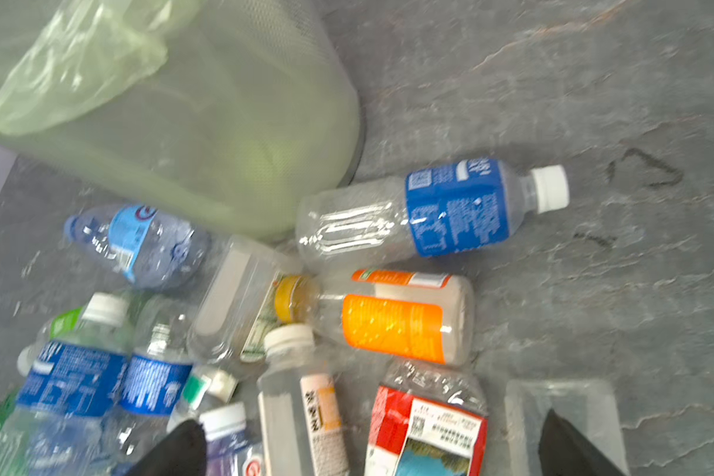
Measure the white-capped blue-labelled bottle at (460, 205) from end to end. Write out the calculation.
Real size ≈ 21.0 cm
Opposite edges: (297, 241), (567, 183)
Size in pixels = √((567 - 297)² + (241 - 183)²) = 276 px
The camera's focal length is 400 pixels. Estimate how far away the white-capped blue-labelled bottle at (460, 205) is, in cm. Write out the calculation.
Depth = focal length · real size / size in pixels = 400 · 21.0 / 276 = 30.4 cm
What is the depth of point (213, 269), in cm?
42.3
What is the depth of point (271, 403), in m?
0.294
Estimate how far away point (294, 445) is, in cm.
27.8
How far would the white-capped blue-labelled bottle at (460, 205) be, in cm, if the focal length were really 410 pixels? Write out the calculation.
Depth = focal length · real size / size in pixels = 410 · 21.0 / 276 = 31.2 cm
